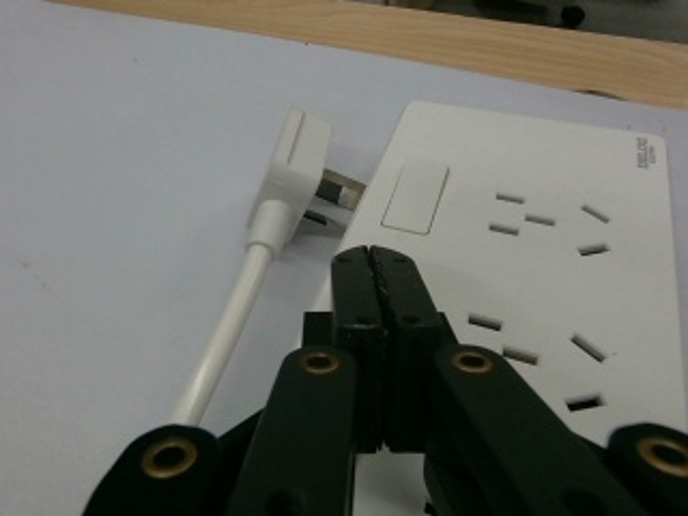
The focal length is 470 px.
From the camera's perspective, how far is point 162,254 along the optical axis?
16.6cm

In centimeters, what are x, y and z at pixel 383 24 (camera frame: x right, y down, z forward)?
(2.6, -15.2, 30.5)

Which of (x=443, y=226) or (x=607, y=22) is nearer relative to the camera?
(x=443, y=226)

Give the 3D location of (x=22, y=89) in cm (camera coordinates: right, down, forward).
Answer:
(-17.3, -9.1, 24.4)

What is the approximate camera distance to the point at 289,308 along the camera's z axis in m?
0.15

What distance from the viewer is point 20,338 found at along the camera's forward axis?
147 mm

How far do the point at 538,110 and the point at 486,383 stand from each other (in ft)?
0.57

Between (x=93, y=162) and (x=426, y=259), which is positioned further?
(x=93, y=162)

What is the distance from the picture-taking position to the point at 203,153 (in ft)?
0.66

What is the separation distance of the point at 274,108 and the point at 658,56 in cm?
21.5

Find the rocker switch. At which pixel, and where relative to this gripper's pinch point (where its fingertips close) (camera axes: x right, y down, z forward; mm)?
(416,198), offset (16, -24, 28)

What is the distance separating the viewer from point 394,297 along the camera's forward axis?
81 mm

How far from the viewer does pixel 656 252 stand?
0.12 m

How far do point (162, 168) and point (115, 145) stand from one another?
1.29 inches

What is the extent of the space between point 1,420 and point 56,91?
182 mm

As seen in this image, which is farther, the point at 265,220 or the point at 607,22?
the point at 607,22

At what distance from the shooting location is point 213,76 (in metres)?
0.24

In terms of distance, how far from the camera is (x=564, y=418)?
0.328ft
